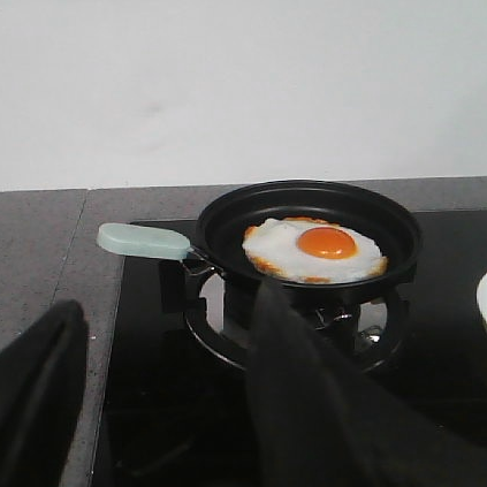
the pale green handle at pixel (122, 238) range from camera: 36.5 cm
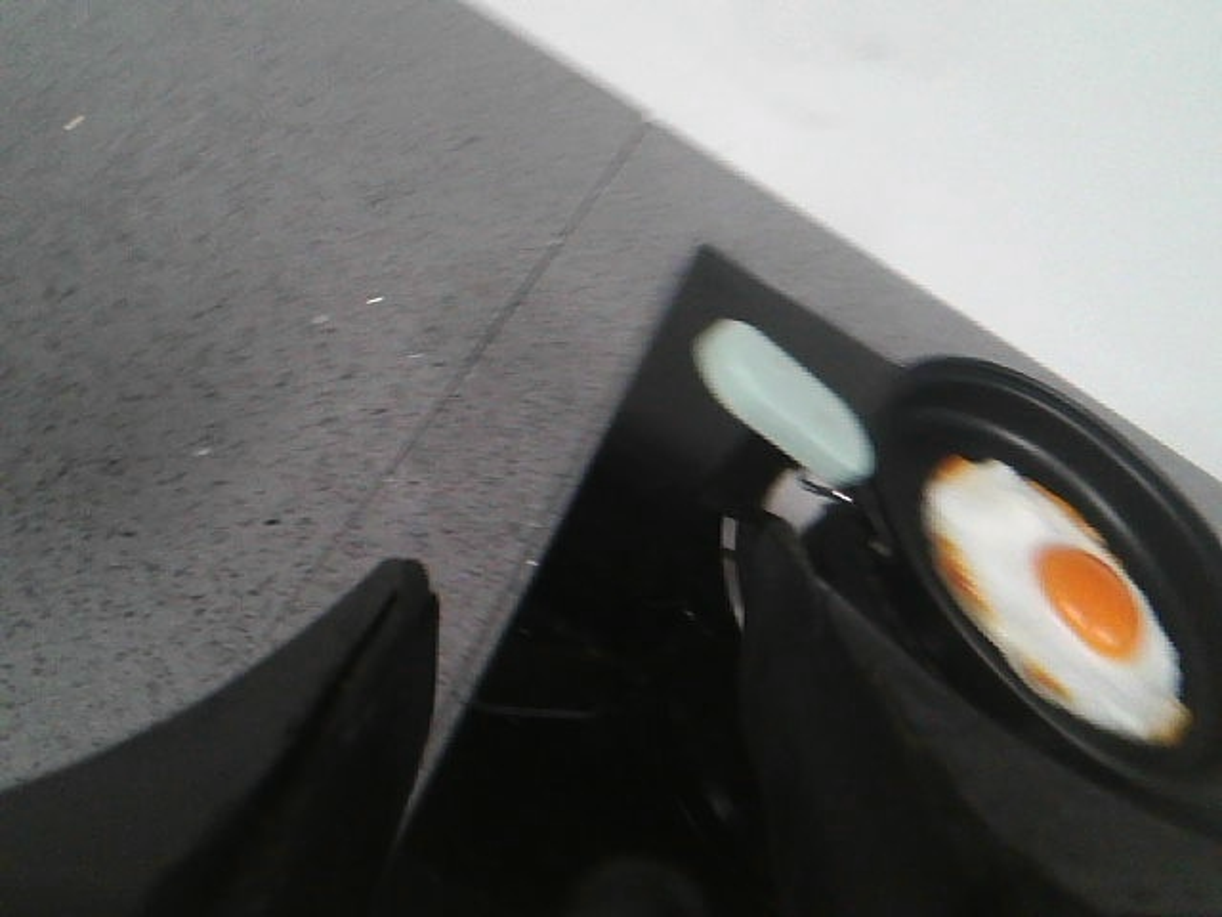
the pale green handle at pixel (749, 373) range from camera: 25.2 cm
